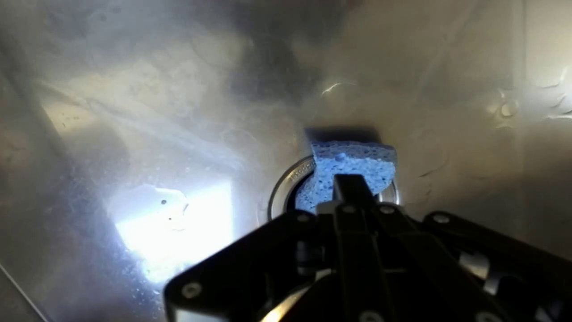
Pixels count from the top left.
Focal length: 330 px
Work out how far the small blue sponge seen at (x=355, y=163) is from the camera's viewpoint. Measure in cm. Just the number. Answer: 25.2
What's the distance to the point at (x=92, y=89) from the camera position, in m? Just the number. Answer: 0.233
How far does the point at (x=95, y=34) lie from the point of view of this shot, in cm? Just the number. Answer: 22.0
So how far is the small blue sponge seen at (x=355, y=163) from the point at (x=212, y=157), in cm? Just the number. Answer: 11.4
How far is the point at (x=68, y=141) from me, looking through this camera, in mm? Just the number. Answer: 245
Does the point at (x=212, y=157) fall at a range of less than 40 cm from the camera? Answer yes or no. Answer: Yes
